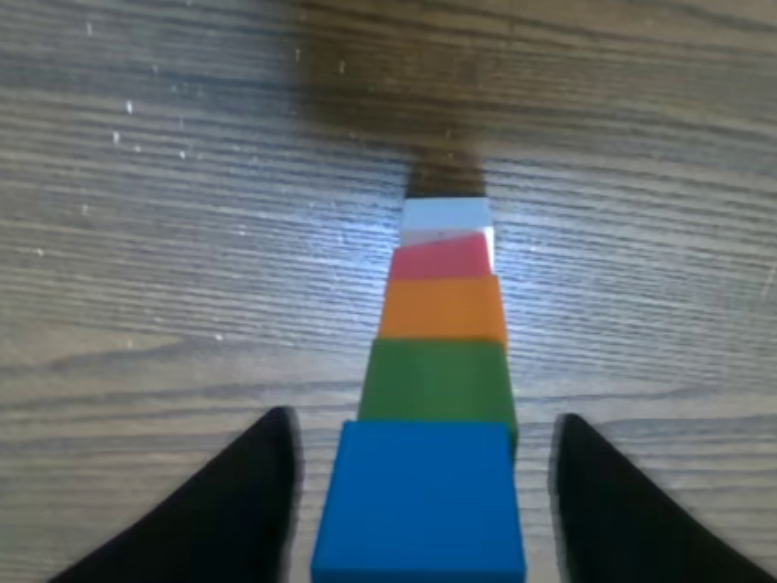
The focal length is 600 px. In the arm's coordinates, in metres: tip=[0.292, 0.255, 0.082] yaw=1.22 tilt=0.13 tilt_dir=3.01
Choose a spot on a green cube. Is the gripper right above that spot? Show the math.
Green cube: pixel (434, 381)
Spot straight below the gripper: (436, 243)
Gap right in the picture ≈ 0.001 m
Gap up in the picture ≈ 0.006 m (as if seen from straight overhead; perspective puts the point's pixel below the landing spot)
Picture right, in the arm's axes = (cos(yaw), sin(yaw)) = (cos(1.22), sin(1.22)) = (0.344, 0.939)
Picture up, in the arm's axes = (-sin(yaw), cos(yaw)) = (-0.939, 0.344)
Move = gap right × picture right + gap up × picture up = 0.001 × (0.344, 0.939) + 0.006 × (-0.939, 0.344) = (-0.005, 0.003) m
Target = tip + move = (0.292, 0.255) + (-0.005, 0.003) = (0.287, 0.258) m
Length of the move = √((-0.005)² + 0.003²) = 0.006 m
Lined up (within 0.02 m)? 0.006 < 0.02, so yes
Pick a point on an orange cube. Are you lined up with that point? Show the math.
Orange cube: pixel (443, 307)
Spot straight below the gripper: (436, 243)
Gap right in the picture ≈ 0.002 m
Gap up in the picture ≈ 0.008 m (as if seen from straight overhead; perspective puts the point's pixel below the landing spot)
Picture right, in the arm's axes = (cos(yaw), sin(yaw)) = (cos(1.22), sin(1.22)) = (0.344, 0.939)
Picture up, in the arm's axes = (-sin(yaw), cos(yaw)) = (-0.939, 0.344)
Move = gap right × picture right + gap up × picture up = 0.002 × (0.344, 0.939) + 0.008 × (-0.939, 0.344) = (-0.007, 0.005) m
Target = tip + move = (0.292, 0.255) + (-0.007, 0.005) = (0.285, 0.260) m
Length of the move = √((-0.007)² + 0.005²) = 0.009 m
Lined up (within 0.02 m)? 0.009 < 0.02, so yes
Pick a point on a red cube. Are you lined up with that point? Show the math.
Red cube: pixel (443, 254)
Spot straight below the gripper: (436, 243)
Gap right in the picture ≈ 0.002 m
Gap up in the picture ≈ 0.011 m
Picture right, in the arm's axes = (cos(yaw), sin(yaw)) = (cos(1.22), sin(1.22)) = (0.344, 0.939)
Picture up, in the arm's axes = (-sin(yaw), cos(yaw)) = (-0.939, 0.344)
Move = gap right × picture right + gap up × picture up = 0.002 × (0.344, 0.939) + 0.011 × (-0.939, 0.344) = (-0.010, 0.006) m
Target = tip + move = (0.292, 0.255) + (-0.010, 0.006) = (0.282, 0.261) m
Length of the move = √((-0.010)² + 0.006²) = 0.012 m
Lined up (within 0.02 m)? 0.012 < 0.02, so yes
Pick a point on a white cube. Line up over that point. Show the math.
White cube: pixel (447, 214)
Spot straight below the gripper: (436, 243)
Gap right in the picture ≈ 0.002 m
Gap up in the picture ≈ 0.014 m
Picture right, in the arm's axes = (cos(yaw), sin(yaw)) = (cos(1.22), sin(1.22)) = (0.344, 0.939)
Picture up, in the arm's axes = (-sin(yaw), cos(yaw)) = (-0.939, 0.344)
Move = gap right × picture right + gap up × picture up = 0.002 × (0.344, 0.939) + 0.014 × (-0.939, 0.344) = (-0.012, 0.007) m
Target = tip + move = (0.292, 0.255) + (-0.012, 0.007) = (0.280, 0.262) m
Length of the move = √((-0.012)² + 0.007²) = 0.014 m
Already lined up (within 0.02 m)? 0.014 < 0.02, so yes
